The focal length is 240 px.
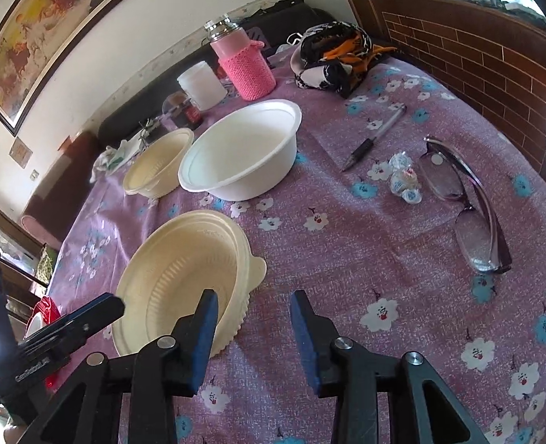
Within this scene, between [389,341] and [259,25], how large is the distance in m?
1.632

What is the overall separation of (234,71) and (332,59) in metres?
0.185

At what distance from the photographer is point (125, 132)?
1.458 meters

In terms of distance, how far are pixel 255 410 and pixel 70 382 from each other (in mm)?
122

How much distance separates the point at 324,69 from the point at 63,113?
2241 mm

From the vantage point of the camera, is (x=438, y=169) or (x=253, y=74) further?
(x=253, y=74)

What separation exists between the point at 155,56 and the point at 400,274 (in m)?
1.911

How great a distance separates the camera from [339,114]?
290 mm

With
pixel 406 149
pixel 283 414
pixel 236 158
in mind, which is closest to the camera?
pixel 283 414

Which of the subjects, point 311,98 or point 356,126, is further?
point 311,98

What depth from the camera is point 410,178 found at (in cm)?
17.2

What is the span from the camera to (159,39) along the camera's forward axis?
3.972ft

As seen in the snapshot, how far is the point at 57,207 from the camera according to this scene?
3.604 feet

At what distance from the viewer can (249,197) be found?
24.5 cm

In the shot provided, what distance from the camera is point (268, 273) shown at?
195mm

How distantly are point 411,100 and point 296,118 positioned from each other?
0.524ft

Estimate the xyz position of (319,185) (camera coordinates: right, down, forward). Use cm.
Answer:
(4.4, -3.4, 22.2)

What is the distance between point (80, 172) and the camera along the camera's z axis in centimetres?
134.5

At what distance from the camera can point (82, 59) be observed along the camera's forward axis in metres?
1.095

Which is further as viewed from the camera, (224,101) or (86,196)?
(86,196)

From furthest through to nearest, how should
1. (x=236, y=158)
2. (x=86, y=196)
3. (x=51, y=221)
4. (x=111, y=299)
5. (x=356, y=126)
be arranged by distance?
(x=86, y=196) > (x=51, y=221) > (x=236, y=158) > (x=356, y=126) > (x=111, y=299)

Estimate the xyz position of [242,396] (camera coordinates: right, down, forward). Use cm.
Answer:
(-1.8, 11.8, 13.4)

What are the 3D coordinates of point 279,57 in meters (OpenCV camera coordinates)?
(0.027, -0.443, 0.549)
